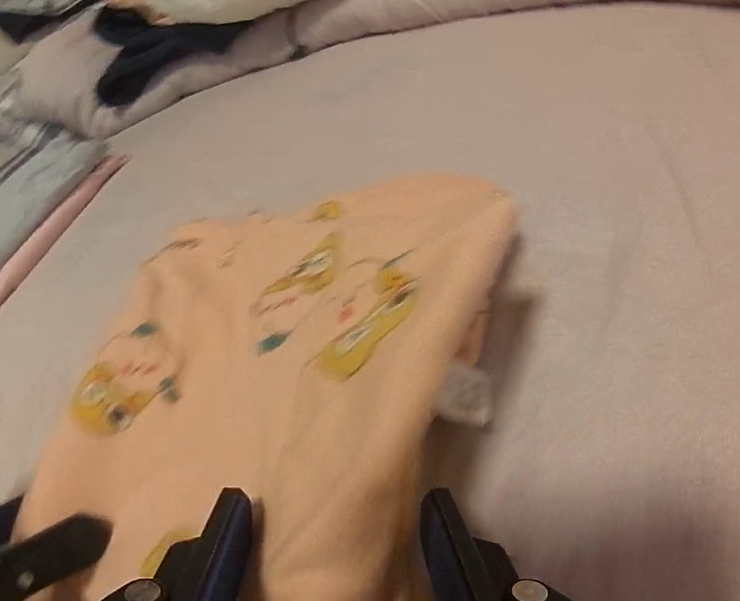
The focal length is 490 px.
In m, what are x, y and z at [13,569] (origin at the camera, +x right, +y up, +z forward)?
(-0.107, -0.076, 0.099)

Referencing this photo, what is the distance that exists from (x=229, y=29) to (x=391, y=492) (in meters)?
0.587

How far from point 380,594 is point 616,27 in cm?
40.7

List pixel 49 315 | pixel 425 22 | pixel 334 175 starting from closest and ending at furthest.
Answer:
pixel 334 175
pixel 49 315
pixel 425 22

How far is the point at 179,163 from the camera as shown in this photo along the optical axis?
1.382ft

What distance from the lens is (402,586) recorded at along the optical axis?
9.3cm

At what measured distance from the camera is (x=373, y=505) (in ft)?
0.292

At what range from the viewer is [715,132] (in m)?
0.197

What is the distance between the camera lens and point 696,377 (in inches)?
4.97

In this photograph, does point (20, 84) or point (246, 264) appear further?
point (20, 84)

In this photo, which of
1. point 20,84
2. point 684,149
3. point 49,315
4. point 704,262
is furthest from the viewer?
point 20,84

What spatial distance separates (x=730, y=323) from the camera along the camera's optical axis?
0.132 meters

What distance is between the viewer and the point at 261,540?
94 mm

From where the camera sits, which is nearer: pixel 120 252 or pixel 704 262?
pixel 704 262

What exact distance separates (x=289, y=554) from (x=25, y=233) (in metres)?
0.508

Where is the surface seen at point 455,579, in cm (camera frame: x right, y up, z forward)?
(1.6, -5.0, 7.6)

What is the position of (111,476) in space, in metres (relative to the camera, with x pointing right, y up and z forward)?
(-0.091, -0.059, 0.145)

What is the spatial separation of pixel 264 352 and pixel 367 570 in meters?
0.078

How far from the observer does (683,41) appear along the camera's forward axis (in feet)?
0.868

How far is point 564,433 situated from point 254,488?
90 millimetres

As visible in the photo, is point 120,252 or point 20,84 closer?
point 120,252

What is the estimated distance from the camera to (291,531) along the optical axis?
91 mm

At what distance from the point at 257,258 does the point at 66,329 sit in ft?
0.676
